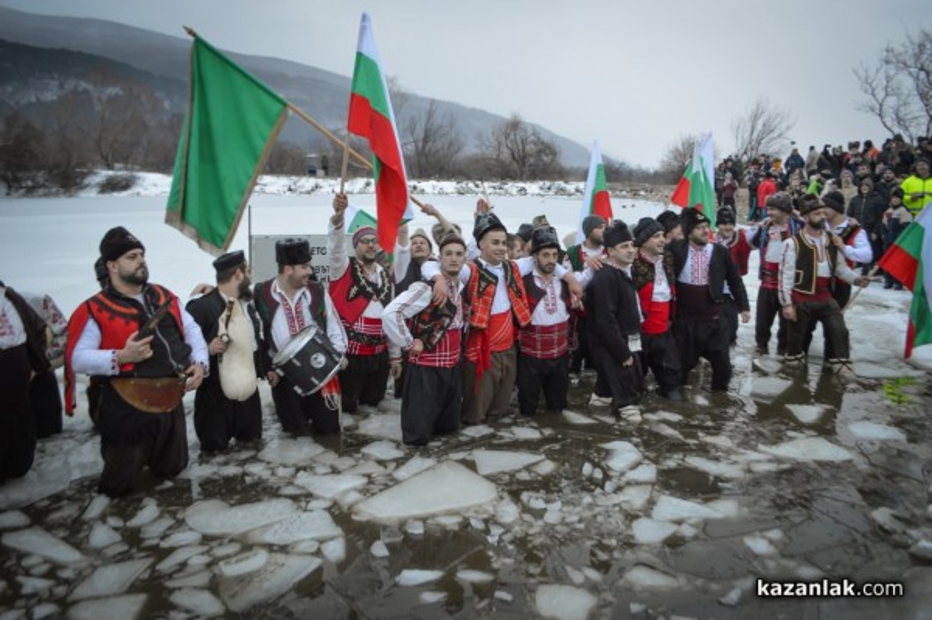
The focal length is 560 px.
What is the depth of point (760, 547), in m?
2.953
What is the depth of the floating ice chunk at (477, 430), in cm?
464.3
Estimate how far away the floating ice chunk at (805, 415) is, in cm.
489.8
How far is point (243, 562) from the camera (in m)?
2.861
